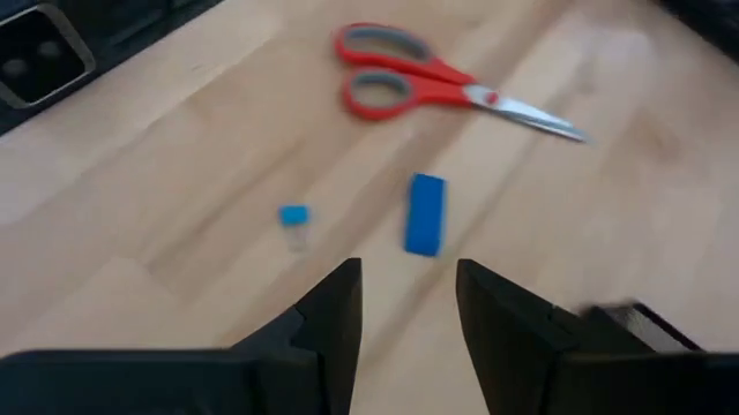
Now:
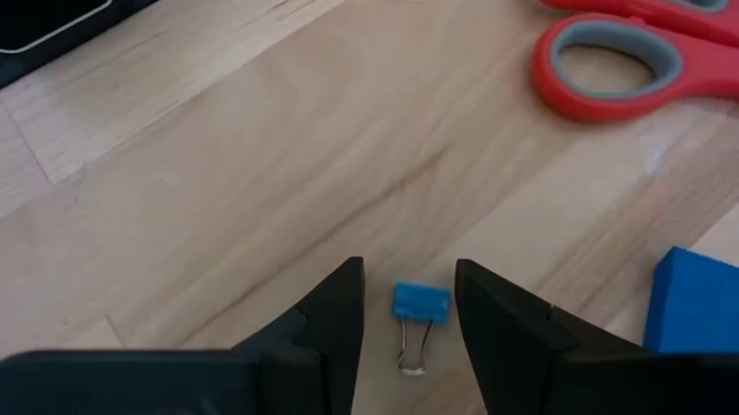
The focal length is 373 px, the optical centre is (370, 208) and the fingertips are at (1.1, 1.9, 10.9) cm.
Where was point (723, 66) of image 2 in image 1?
[432, 88]
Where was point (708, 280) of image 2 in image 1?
[429, 186]
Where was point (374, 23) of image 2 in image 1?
[255, 76]
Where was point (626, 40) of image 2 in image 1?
[386, 79]
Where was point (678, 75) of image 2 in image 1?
[411, 94]
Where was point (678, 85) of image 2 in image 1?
[411, 99]
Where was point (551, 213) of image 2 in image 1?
[359, 166]
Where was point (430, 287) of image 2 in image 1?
[298, 206]
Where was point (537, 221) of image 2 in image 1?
[353, 171]
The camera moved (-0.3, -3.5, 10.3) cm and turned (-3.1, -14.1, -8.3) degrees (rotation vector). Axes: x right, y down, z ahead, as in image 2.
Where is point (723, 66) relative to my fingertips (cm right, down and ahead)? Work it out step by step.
In image 1: (432, 88)
Lens distortion: small
Corrected for the turn = (432, 88) rotated by (3.1, 14.1, 8.3) degrees = (555, 73)
Shift in x = 555 - 723 = -168 px
Pixels from centre = 555 - 370 = 185 px
Depth = (focal length * move right - pixels from centre * move ahead) / shift = (373 * (-0.3) - 185 * 10.3) / (-168) = (-111.9 - 1905.5) / (-168) = -2017.4 / (-168) = 12.0 cm
Right of the camera = (x - centre x) * depth / focal length = (723 - 370) * 12.0 / 373 = 11.4 cm
Down from the camera = (y - centre y) * depth / focal length = (66 - 208) * 12.0 / 373 = -4.6 cm
Offset = (right, down, depth) - fingertips = (11.4, -4.6, 12.0) - (1.1, 1.9, 10.9) = (10.3, -6.5, 1.1) cm
If I closed now, would that point be between the fingertips? no
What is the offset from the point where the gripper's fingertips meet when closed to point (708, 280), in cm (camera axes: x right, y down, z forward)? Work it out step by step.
In image 1: (429, 186)
Lens distortion: small
Corrected for the turn = (429, 186) rotated by (3.1, 14.1, 8.3) degrees = (534, 180)
Shift in x = 534 - 708 = -174 px
Pixels from centre = 534 - 370 = 164 px
Depth = (focal length * move right - pixels from centre * move ahead) / shift = (373 * (-0.3) - 164 * 10.3) / (-174) = (-111.9 - 1689.2) / (-174) = -1801.1 / (-174) = 10.4 cm
Right of the camera ~ 9.6 cm
Down from the camera ~ 2.0 cm
Offset = (right, down, depth) - fingertips = (9.6, 2.0, 10.4) - (1.1, 1.9, 10.9) = (8.5, 0.1, -0.5) cm
If I closed now, would that point be between the fingertips? no
